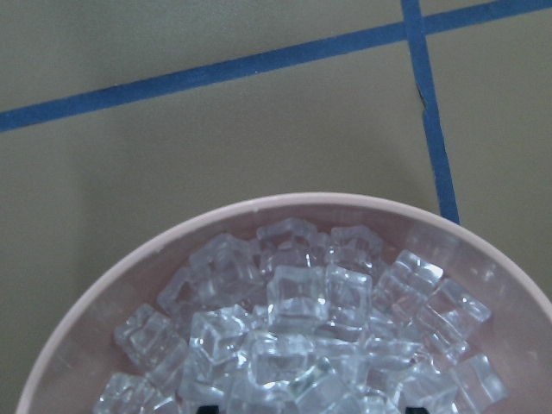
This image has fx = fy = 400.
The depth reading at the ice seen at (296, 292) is 16.6 centimetres.
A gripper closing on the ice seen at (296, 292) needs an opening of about 2.5 centimetres.
